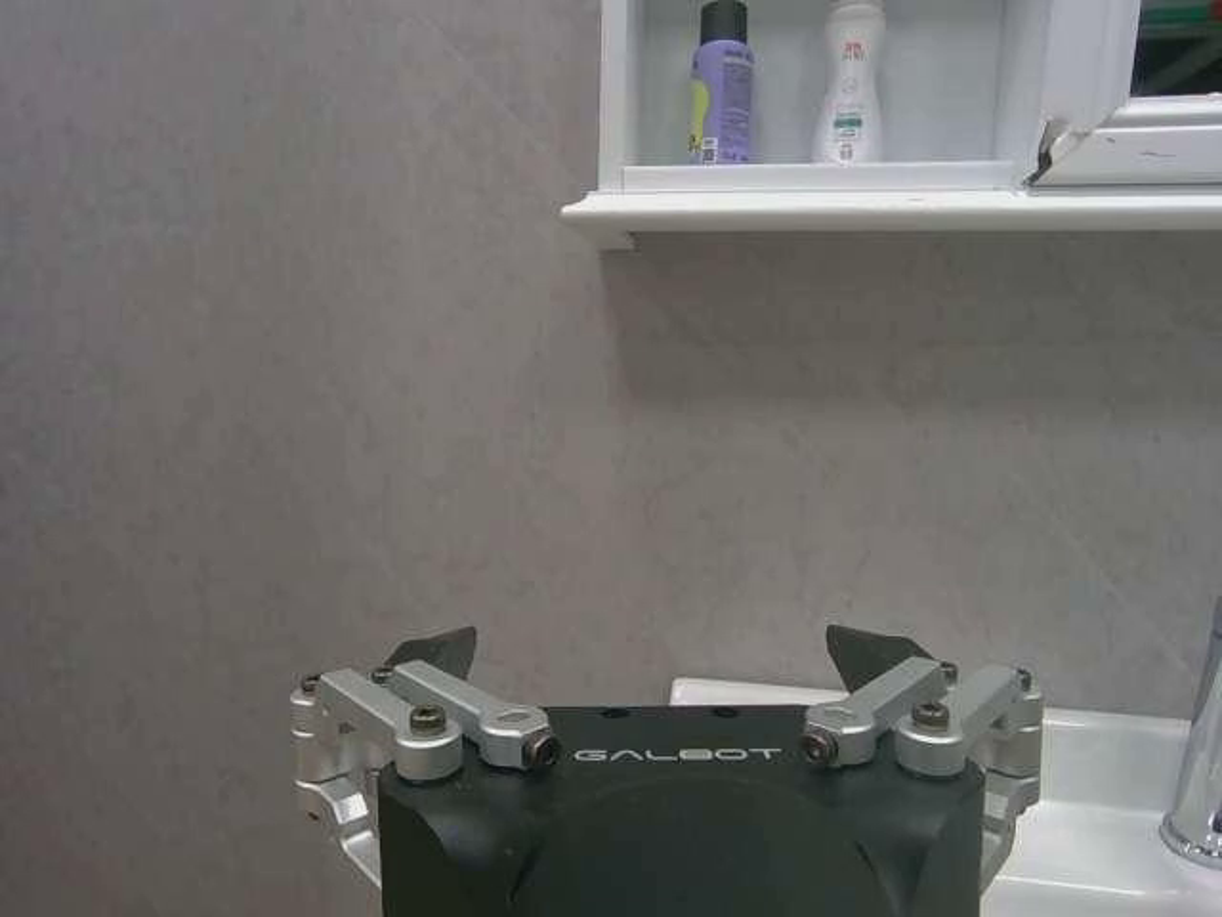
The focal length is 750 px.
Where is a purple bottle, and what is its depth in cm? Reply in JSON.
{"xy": [722, 65], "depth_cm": 52.7}
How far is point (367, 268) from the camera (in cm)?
66.6
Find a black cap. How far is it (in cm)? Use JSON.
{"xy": [718, 27], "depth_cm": 53.0}
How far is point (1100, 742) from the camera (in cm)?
59.4
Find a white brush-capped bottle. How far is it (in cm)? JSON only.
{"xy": [850, 119], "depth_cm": 53.2}
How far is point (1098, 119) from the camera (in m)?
0.450
